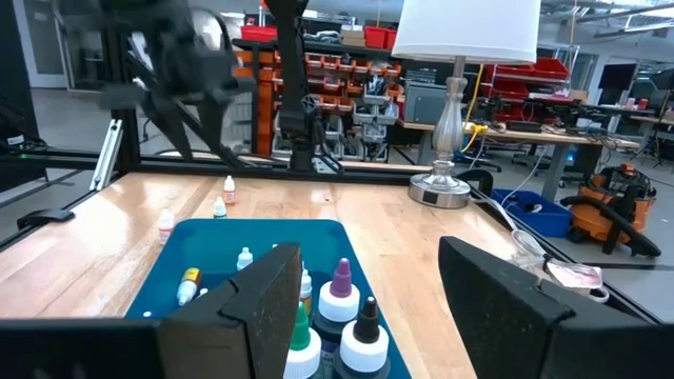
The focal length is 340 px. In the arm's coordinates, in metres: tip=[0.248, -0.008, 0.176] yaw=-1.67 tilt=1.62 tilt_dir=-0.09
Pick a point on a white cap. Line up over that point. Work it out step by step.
White cap: at (363, 356)
Spot straight below the gripper: below the image
Offset right in the image ~ 0.011 m
Offset up in the image ~ 0.053 m
Image right, in the arm's axes = (cos(yaw), sin(yaw)) = (cos(-1.67), sin(-1.67)) = (-0.099, -0.995)
Image up, in the arm's axes = (-sin(yaw), cos(yaw)) = (0.995, -0.099)
Move = offset right * image right + offset up * image up = 0.011 * (-0.099, -0.995) + 0.053 * (0.995, -0.099) = (0.052, -0.016) m
Target = tip + move = (0.248, -0.008) + (0.052, -0.016) = (0.300, -0.024) m
Length of the move = sqrt(0.052**2 + (-0.016)**2) = 0.054 m
Lined up before the move (within 0.02 m)? 0.054 >= 0.02, so no
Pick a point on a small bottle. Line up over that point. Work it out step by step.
Small bottle: at (187, 287)
Spot straight below the gripper: below the image
Offset right in the image ~ -0.153 m
Offset up in the image ~ 0.202 m
Image right, in the arm's axes = (cos(yaw), sin(yaw)) = (cos(-1.67), sin(-1.67)) = (-0.099, -0.995)
Image up, in the arm's axes = (-sin(yaw), cos(yaw)) = (0.995, -0.099)
Move = offset right * image right + offset up * image up = -0.153 * (-0.099, -0.995) + 0.202 * (0.995, -0.099) = (0.216, 0.132) m
Target = tip + move = (0.248, -0.008) + (0.216, 0.132) = (0.464, 0.124) m
Length of the move = sqrt(0.216**2 + 0.132**2) = 0.253 m
Lined up before the move (within 0.02 m)? 0.253 >= 0.02, so no
